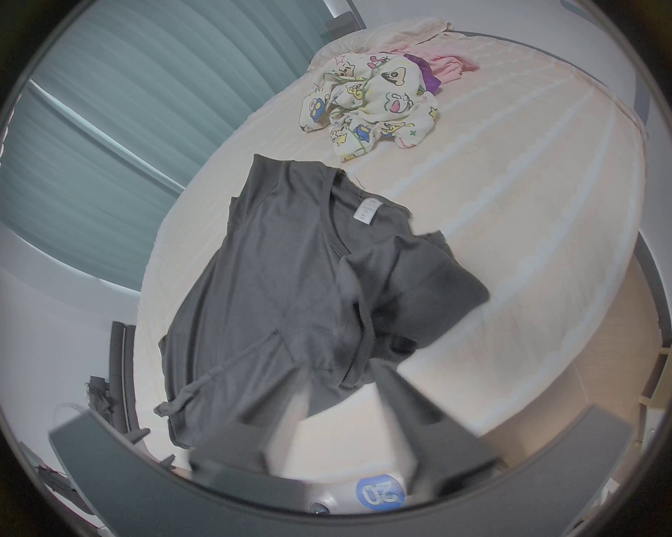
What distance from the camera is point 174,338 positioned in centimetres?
31.8

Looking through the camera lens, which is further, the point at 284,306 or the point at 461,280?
the point at 284,306

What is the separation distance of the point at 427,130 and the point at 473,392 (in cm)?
29.5

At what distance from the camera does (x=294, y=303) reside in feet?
0.651

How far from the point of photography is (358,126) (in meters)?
0.223

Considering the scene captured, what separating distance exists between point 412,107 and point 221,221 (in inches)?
17.49

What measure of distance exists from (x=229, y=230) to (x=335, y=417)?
13.48 inches

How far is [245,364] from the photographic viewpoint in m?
0.200

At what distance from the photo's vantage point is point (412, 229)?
0.562ft

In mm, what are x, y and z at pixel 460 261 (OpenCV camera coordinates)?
(110, -7, 141)

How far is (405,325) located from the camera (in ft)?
0.422

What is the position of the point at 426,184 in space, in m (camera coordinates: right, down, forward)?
(0.102, -0.095, 0.179)

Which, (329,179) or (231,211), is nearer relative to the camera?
(329,179)

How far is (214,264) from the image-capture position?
31.2 centimetres

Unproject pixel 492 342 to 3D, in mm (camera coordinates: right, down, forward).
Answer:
(122, 57, 108)

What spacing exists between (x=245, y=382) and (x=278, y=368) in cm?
6.3

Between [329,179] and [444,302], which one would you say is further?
[329,179]

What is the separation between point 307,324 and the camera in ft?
0.588

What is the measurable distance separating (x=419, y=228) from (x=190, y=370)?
1.410 feet

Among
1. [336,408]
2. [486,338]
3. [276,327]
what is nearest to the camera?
[486,338]

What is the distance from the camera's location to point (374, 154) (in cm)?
22.9

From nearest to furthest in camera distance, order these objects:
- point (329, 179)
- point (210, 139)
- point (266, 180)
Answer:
1. point (329, 179)
2. point (266, 180)
3. point (210, 139)

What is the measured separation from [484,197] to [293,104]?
71.1cm
